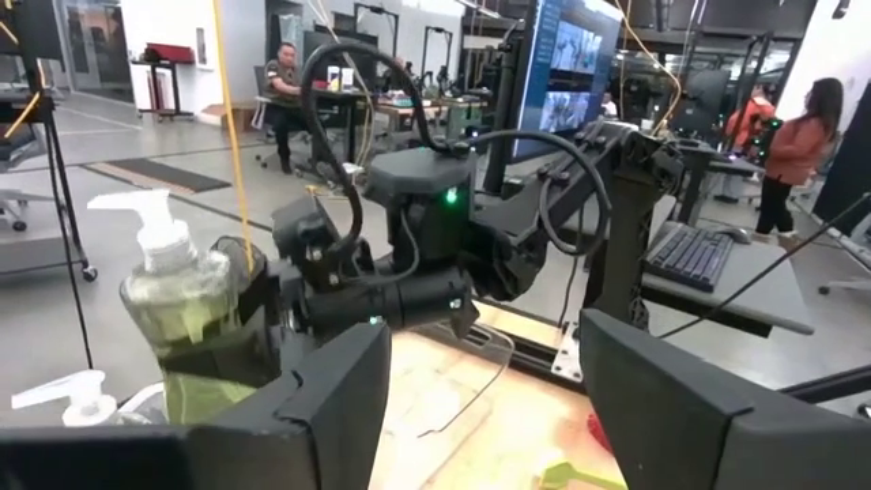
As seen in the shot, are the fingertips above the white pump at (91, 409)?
Yes
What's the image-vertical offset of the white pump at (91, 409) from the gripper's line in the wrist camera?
Down: 126 mm
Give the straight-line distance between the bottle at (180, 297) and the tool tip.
221 mm
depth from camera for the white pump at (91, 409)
264 mm
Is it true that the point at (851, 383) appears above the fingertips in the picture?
No
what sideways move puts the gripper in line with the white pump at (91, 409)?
Left: 221 mm
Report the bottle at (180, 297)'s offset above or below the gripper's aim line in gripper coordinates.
Down: 60 mm
